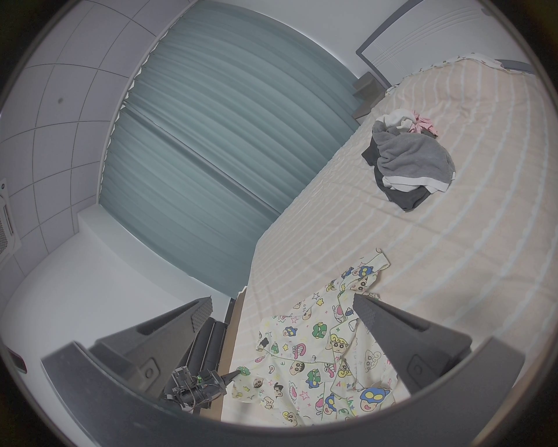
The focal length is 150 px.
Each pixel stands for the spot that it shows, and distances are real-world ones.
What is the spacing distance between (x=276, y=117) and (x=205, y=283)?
2.426m

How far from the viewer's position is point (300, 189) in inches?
60.93

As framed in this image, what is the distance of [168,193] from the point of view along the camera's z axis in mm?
1527

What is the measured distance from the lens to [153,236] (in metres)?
1.781

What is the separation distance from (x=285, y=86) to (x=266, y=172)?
2.868ft

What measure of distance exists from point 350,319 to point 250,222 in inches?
60.63

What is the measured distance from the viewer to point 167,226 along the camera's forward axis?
67.90 inches

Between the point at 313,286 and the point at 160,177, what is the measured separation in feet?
6.348

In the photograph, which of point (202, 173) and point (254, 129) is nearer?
point (254, 129)

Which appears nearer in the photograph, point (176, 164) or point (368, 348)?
point (368, 348)

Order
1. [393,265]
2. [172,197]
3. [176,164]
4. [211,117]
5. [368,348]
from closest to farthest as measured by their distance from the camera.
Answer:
1. [368,348]
2. [393,265]
3. [211,117]
4. [176,164]
5. [172,197]

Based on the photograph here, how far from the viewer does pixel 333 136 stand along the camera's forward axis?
1.317 metres

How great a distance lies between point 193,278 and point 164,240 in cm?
76.0

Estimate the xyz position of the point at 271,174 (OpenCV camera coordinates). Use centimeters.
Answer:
(-7.3, -49.8, 148.0)

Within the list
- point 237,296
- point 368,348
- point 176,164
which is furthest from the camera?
point 237,296

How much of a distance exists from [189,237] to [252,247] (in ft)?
2.803

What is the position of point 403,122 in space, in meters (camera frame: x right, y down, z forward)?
(0.417, -0.340, 0.351)

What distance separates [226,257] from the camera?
194.7 cm

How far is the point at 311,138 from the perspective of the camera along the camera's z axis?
4.366 feet

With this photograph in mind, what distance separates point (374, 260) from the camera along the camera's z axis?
335 millimetres

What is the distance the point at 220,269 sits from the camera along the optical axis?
6.715 ft

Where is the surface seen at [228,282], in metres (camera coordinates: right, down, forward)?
(-0.769, 0.897, 2.165)

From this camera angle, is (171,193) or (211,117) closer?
(211,117)
